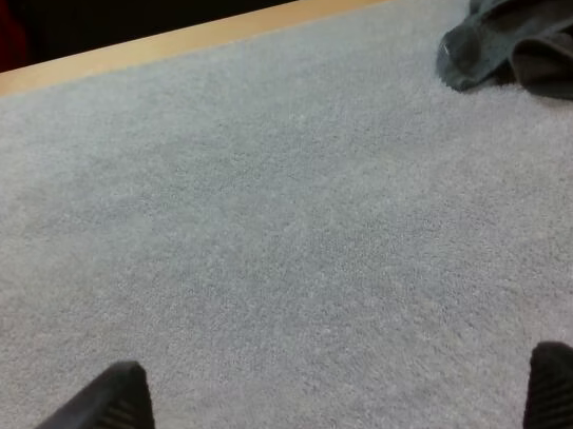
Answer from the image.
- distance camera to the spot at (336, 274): 16.3 in
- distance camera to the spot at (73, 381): 15.0 in
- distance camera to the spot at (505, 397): 13.2 in
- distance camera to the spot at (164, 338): 15.5 in
